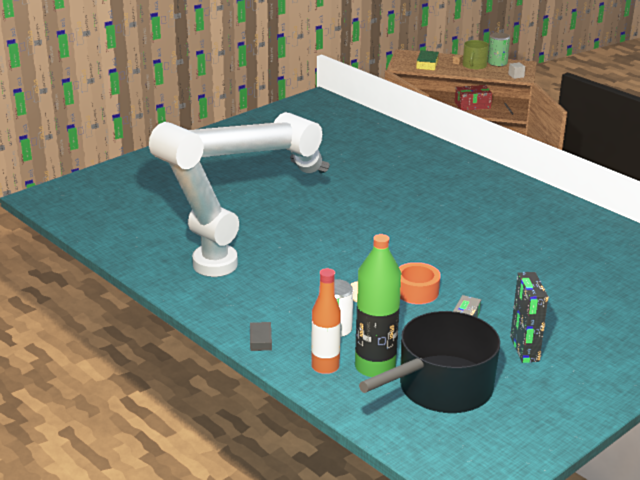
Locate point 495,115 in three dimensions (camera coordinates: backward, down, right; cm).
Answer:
(-425.3, -46.3, 65.2)

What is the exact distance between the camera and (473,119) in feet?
10.81

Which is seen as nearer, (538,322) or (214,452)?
(538,322)

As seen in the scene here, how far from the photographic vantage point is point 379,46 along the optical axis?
18.747ft

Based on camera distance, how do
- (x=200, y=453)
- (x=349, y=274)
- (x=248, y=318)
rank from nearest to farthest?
(x=248, y=318), (x=349, y=274), (x=200, y=453)

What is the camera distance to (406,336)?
7.776 feet

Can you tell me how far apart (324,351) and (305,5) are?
326.9 centimetres

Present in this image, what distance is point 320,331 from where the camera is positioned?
2.35 metres

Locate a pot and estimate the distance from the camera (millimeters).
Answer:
(449, 349), 2447 millimeters

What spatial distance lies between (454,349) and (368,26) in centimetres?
342.5

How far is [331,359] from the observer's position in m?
2.39

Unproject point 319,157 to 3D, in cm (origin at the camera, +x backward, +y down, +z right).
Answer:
(-283.1, -20.4, -0.1)

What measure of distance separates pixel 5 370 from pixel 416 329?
6.456 feet

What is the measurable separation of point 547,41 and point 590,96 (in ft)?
4.40

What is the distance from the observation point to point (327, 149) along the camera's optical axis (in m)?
3.34

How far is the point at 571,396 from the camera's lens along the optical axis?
234.6 centimetres

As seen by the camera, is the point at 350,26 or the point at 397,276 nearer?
the point at 397,276

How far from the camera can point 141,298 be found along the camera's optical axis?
2655mm
